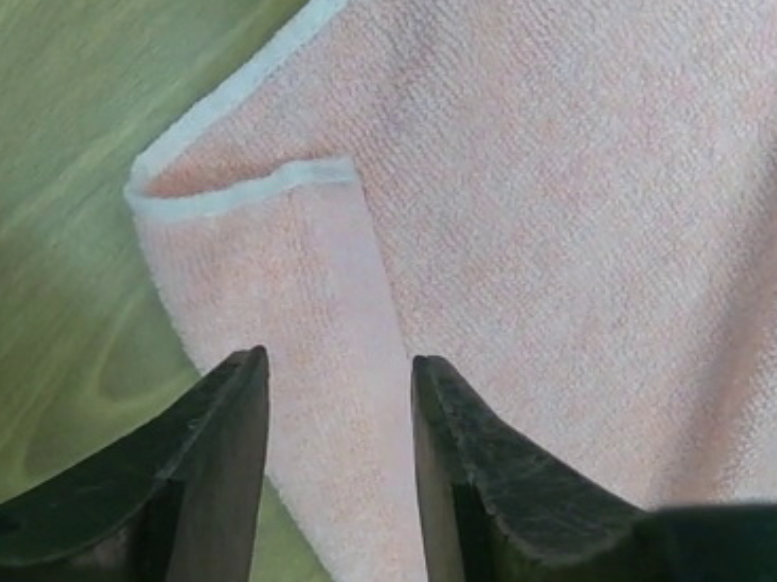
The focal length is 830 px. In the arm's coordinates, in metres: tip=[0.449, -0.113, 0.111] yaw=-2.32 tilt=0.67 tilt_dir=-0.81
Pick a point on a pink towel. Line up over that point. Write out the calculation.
Pink towel: pixel (653, 130)
Spot straight below the gripper: (334, 265)
Offset right in the image ≈ 0.091 m
Offset up in the image ≈ 0.038 m
Image right, in the arm's axes = (cos(yaw), sin(yaw)) = (cos(-2.32), sin(-2.32)) = (-0.681, -0.732)
Image up, in the arm's axes = (-sin(yaw), cos(yaw)) = (0.732, -0.681)
Move = offset right · image right + offset up · image up = 0.091 · (-0.681, -0.732) + 0.038 · (0.732, -0.681) = (-0.034, -0.092) m
Target = tip + move = (0.449, -0.113) + (-0.034, -0.092) = (0.415, -0.205) m
Length of the move = √((-0.034)² + (-0.092)²) = 0.098 m
Lined up before the move (within 0.02 m)? 0.098 ≥ 0.02, so no
